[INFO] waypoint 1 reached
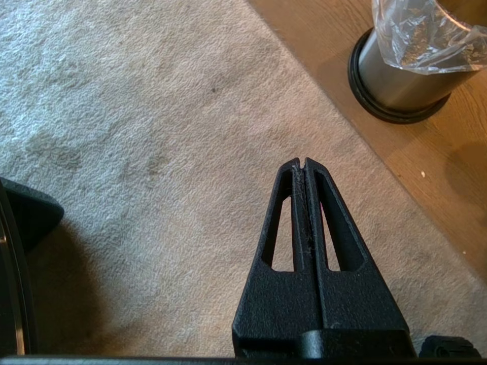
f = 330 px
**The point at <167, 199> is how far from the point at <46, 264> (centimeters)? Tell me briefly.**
Straight line: 26.5 cm.

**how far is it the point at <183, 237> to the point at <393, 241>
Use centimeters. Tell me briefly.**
Roughly 42.4 cm.

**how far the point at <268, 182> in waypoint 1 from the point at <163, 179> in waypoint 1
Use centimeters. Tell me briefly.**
Just about 21.3 cm.

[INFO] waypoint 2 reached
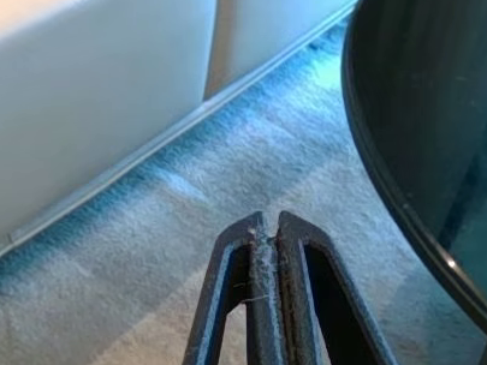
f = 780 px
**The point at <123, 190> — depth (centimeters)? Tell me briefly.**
About 125.5 cm.

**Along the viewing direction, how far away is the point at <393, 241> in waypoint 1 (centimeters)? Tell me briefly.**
Depth: 64.9 cm.

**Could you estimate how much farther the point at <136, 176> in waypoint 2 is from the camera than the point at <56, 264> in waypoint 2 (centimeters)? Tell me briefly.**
by 17.2 cm

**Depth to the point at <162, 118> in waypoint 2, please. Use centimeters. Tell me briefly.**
Looks like 109.6 cm.

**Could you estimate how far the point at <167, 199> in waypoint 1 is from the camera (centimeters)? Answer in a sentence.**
Its depth is about 68.7 cm.

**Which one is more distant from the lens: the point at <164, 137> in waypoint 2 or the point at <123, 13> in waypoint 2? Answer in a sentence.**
The point at <164, 137> in waypoint 2 is further away.

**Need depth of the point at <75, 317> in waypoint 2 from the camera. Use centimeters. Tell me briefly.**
103.9 cm from the camera.

